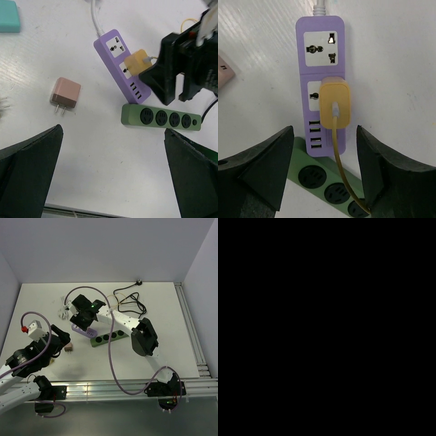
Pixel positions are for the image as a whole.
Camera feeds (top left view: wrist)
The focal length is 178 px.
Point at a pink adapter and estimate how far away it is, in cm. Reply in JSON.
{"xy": [65, 93], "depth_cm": 30.3}
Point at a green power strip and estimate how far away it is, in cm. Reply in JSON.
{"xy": [161, 118], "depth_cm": 41.6}
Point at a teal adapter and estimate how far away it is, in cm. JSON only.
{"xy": [0, 16], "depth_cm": 25.5}
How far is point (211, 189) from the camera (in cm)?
7.3
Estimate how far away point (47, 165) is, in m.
0.12
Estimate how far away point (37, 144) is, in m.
0.10
